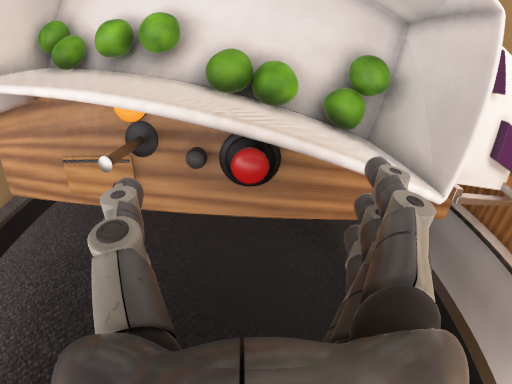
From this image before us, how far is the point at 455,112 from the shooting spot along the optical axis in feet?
0.737

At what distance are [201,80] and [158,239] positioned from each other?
896 millimetres

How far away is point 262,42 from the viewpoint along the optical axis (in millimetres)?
374

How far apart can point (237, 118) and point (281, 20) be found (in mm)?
315

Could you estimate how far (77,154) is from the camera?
1.580 ft

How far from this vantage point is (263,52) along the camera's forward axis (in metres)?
0.384

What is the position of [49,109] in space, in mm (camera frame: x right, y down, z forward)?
(-577, -231, 411)

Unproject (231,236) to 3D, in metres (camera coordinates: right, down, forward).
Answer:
(-0.126, 0.230, 1.143)

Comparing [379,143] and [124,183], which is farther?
[379,143]

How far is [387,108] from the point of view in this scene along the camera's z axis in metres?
0.403

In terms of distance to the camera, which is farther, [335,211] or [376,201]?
[335,211]

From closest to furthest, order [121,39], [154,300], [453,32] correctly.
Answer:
[154,300]
[453,32]
[121,39]

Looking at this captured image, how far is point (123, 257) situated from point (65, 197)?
0.730 m

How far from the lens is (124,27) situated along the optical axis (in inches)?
11.51

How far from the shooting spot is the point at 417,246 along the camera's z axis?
0.189ft

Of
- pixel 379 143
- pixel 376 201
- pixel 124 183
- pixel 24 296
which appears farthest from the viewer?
pixel 24 296

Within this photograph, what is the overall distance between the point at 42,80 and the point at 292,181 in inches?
21.22

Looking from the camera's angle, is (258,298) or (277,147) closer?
(277,147)

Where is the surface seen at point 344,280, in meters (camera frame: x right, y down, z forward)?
(0.398, 0.398, 0.907)

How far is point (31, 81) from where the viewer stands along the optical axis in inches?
6.83

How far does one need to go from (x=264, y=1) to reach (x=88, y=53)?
41.0cm

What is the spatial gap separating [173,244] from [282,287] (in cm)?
56.4

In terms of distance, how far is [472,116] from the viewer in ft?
0.633
